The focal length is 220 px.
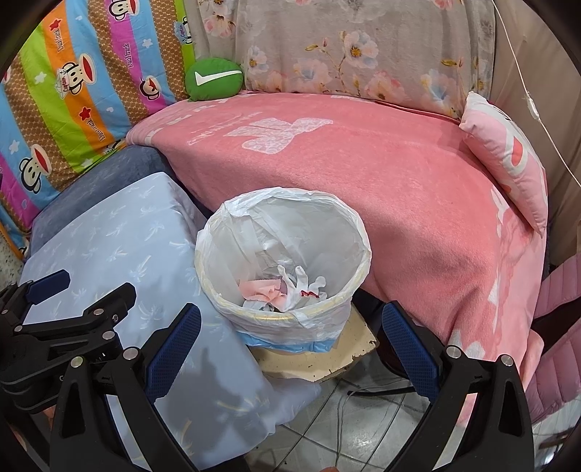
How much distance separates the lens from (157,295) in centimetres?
27.5

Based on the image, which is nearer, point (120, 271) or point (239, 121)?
point (120, 271)

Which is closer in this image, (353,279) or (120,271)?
(353,279)

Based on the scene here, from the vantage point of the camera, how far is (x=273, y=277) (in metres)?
0.49

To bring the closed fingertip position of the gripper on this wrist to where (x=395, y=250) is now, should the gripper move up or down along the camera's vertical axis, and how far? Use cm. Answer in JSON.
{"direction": "up", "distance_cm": 2.7}

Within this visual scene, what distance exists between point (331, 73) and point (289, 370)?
1.10 metres

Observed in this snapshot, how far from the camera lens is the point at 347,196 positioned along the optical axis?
0.36m

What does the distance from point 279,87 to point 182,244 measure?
1.08 metres

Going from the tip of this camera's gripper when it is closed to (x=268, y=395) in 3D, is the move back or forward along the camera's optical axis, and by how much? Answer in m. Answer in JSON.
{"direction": "forward", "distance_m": 0.064}

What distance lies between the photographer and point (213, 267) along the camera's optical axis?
0.33m

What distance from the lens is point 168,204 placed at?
42.4 centimetres

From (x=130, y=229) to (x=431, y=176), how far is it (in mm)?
624

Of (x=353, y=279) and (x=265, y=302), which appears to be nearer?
(x=353, y=279)

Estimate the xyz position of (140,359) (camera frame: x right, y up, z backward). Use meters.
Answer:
(-0.055, -0.042, -0.060)

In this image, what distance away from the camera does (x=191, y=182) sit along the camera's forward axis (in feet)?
2.22

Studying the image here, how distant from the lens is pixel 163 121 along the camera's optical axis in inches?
32.28

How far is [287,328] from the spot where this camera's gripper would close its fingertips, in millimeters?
129

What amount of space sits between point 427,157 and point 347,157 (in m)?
0.20

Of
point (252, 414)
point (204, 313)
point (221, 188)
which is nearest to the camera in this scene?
point (252, 414)

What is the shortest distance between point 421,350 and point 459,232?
30.0cm

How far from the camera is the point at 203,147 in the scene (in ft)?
1.74

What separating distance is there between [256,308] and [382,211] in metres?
0.29

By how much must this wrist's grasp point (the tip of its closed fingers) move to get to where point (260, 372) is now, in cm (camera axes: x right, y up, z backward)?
(-3.6, -10.5, -8.9)

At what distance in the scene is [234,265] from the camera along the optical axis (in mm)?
411

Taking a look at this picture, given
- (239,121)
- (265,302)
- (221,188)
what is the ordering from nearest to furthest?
(265,302), (221,188), (239,121)

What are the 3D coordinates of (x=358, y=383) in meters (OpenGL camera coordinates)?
(0.286, -0.592, -0.796)

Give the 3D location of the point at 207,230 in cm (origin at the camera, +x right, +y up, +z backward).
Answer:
(-13.1, 2.2, -33.3)
